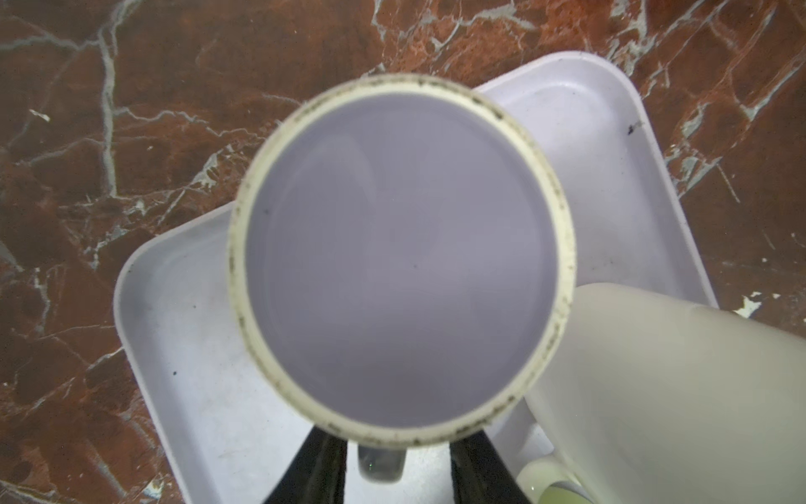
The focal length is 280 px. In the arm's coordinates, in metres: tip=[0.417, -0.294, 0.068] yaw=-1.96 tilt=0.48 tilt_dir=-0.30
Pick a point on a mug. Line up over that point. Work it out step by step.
Mug: pixel (667, 396)
Spot straight below the gripper: (403, 356)
Offset right in the picture ≈ 0.071 m
Offset up in the picture ≈ 0.015 m, ignoring height (the point only appears below the landing spot because of the viewpoint)
Picture right, in the arm's axes = (cos(yaw), sin(yaw)) = (cos(-1.96), sin(-1.96)) = (-0.379, -0.925)
Picture up, in the arm's axes = (-sin(yaw), cos(yaw)) = (0.925, -0.379)
Move = offset right * picture right + offset up * picture up = 0.071 * (-0.379, -0.925) + 0.015 * (0.925, -0.379) = (-0.013, -0.071) m
Goal = tip + move = (0.417, -0.294) + (-0.013, -0.071) = (0.404, -0.365) m
Distance to move = sqrt((-0.013)^2 + (-0.071)^2) = 0.072 m
Already lined up (within 0.02 m)? 0.072 >= 0.02, so no
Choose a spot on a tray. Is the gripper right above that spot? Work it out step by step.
Tray: pixel (231, 431)
Spot straight below the gripper: (403, 356)
Offset right in the picture ≈ -0.094 m
Offset up in the picture ≈ -0.040 m
Picture right, in the arm's axes = (cos(yaw), sin(yaw)) = (cos(-1.96), sin(-1.96)) = (-0.379, -0.925)
Picture up, in the arm's axes = (-sin(yaw), cos(yaw)) = (0.925, -0.379)
Move = offset right * picture right + offset up * picture up = -0.094 * (-0.379, -0.925) + (-0.040) * (0.925, -0.379) = (-0.001, 0.102) m
Goal = tip + move = (0.417, -0.294) + (-0.001, 0.102) = (0.416, -0.192) m
Distance to move = sqrt((-0.001)^2 + 0.102^2) = 0.102 m
Lined up (within 0.02 m)? 0.102 >= 0.02, so no
